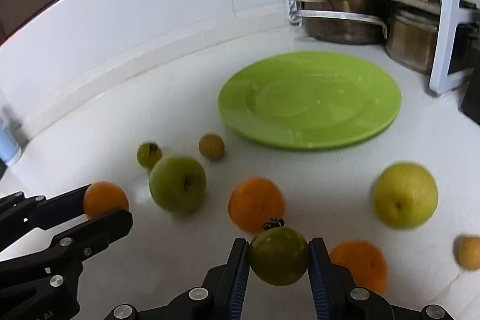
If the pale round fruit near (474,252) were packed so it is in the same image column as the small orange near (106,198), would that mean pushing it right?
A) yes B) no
B) no
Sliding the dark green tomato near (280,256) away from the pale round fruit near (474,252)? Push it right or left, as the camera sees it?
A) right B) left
B) left
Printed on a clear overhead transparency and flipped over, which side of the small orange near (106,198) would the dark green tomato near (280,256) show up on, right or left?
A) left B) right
A) left
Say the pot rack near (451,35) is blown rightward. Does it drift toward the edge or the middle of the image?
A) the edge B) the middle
A) the edge
